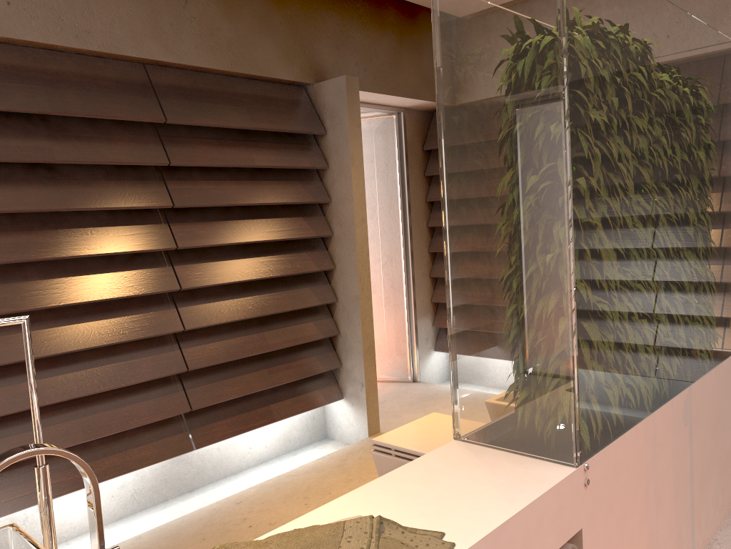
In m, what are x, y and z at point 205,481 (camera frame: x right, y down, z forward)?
(-0.81, 1.05, 3.21)

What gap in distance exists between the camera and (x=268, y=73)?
3.34 meters

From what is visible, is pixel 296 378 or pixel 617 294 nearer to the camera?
pixel 617 294

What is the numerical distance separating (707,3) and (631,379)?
2656mm

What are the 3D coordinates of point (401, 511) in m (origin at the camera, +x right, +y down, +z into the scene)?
(0.08, 0.49, 1.32)

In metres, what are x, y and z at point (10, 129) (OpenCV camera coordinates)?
(-1.37, -0.56, 2.44)

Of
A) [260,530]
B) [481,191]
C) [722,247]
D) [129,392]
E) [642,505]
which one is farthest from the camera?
[129,392]

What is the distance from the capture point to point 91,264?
8.80 ft

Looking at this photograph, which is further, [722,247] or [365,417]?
[365,417]

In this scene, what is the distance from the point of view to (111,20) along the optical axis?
2729 mm

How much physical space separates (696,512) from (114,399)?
90.9 inches

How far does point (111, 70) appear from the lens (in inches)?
109

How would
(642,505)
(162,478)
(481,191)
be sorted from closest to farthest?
1. (481,191)
2. (642,505)
3. (162,478)

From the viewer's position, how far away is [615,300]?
1.62 m

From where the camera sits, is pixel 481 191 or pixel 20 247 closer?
pixel 481 191

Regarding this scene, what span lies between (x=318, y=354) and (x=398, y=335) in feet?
4.02

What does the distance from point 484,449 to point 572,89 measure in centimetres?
91

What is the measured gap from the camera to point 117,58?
2.82 m

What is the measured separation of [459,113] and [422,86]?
2831mm

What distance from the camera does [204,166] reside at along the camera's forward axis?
310 cm

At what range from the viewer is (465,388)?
65.8 inches

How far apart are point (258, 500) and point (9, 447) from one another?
103cm

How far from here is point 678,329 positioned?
6.50ft
